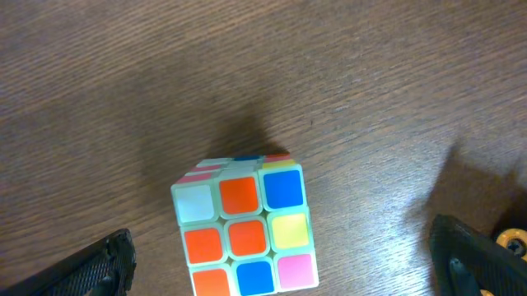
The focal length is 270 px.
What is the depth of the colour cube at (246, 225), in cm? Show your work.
True span ~ 5.5 cm
Edges: (181, 234), (309, 217)
Span in the image = sqrt((309 - 181)**2 + (234 - 217)**2) = 129 px
Depth = focal length * true span / span in the image = 270 * 5.5 / 129 = 11.5 cm
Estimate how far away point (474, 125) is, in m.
0.168
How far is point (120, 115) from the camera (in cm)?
16.5
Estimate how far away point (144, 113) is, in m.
0.165
